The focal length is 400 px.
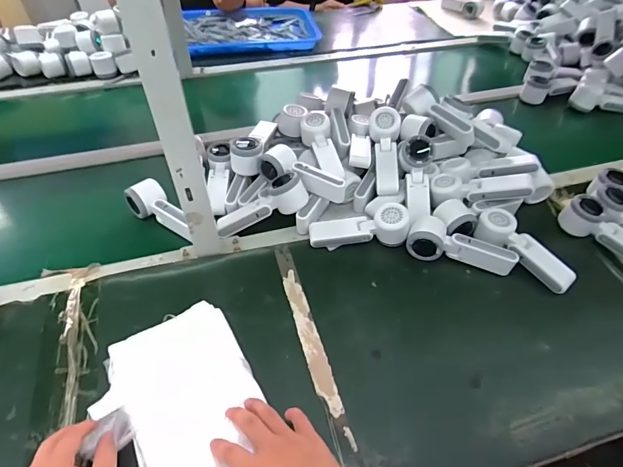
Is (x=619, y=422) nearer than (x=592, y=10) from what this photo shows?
Yes

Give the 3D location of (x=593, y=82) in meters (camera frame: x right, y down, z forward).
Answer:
(0.674, -0.360, 0.964)

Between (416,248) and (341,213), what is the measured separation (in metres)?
0.165

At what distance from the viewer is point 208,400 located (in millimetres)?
472

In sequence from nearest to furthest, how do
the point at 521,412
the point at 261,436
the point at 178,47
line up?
the point at 261,436
the point at 521,412
the point at 178,47

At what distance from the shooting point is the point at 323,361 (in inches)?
21.42

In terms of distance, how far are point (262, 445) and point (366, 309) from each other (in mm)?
247

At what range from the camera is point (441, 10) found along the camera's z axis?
1.530 meters

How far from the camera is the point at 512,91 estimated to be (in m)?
1.043

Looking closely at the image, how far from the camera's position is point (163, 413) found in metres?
0.460

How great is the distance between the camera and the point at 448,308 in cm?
59.9

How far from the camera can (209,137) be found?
89.7 centimetres

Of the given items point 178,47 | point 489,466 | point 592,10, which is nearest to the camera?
point 489,466

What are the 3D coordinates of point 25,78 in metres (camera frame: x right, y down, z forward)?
(-0.774, -0.419, 1.092)

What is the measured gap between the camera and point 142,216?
718mm

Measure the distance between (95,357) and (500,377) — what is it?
0.533 meters

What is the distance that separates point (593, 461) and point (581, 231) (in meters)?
0.809

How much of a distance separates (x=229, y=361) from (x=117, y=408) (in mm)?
132

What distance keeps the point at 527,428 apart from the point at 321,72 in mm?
1659

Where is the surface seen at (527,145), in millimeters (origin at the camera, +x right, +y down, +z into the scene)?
(575, -235, 1072)

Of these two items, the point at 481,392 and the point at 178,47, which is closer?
the point at 481,392

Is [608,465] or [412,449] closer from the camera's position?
[412,449]

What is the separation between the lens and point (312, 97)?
89.9 centimetres
